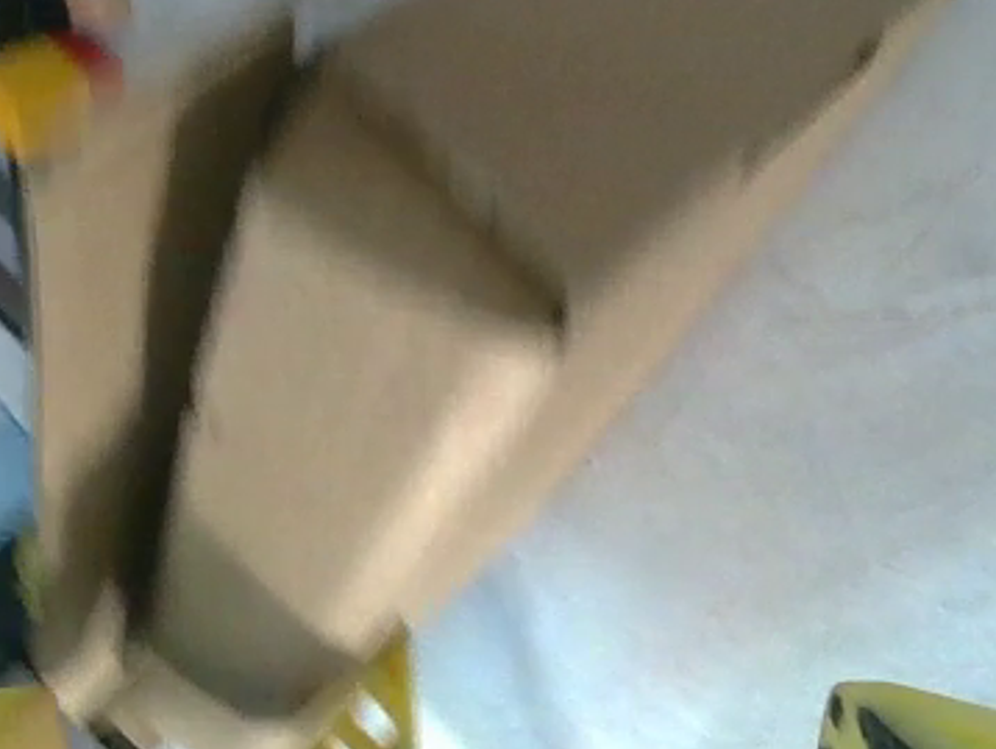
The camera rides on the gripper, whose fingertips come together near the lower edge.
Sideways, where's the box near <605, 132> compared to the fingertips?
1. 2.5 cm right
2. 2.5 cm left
1.
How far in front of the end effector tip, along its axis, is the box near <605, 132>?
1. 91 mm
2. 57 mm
1.
